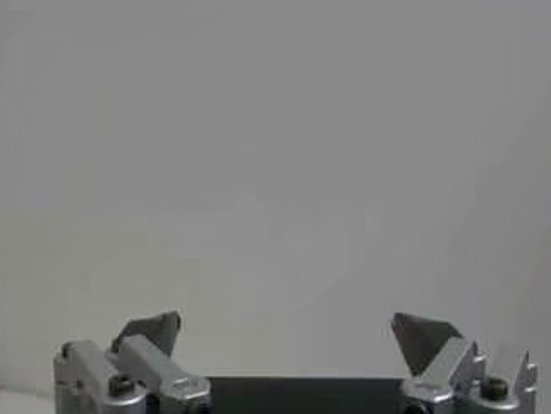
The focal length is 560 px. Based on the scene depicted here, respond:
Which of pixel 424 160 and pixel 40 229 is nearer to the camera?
pixel 424 160

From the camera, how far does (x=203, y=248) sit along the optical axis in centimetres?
59.2

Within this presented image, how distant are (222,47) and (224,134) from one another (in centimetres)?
9.0

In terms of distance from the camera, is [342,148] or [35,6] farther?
[35,6]

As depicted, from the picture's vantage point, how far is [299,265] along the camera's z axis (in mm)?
576

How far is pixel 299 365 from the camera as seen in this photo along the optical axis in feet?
1.92

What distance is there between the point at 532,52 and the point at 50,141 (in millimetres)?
498

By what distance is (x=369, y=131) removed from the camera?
550mm

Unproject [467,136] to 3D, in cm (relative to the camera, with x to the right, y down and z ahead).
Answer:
(18.2, -6.7, 53.4)

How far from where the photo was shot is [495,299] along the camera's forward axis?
1.789 feet

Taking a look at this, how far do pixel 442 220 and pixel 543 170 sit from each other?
10.2 cm

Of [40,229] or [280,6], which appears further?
[40,229]

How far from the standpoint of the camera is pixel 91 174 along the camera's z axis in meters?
0.61

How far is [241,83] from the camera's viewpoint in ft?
1.88

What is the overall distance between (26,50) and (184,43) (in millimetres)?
182

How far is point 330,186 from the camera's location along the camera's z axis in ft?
1.84

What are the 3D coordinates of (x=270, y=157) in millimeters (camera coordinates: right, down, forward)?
(-6, -51, 571)

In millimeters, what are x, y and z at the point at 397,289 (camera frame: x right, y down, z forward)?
(120, 81, 561)

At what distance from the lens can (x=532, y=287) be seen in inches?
21.17

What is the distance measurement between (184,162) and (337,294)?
208 millimetres

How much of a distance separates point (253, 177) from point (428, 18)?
22.9 cm
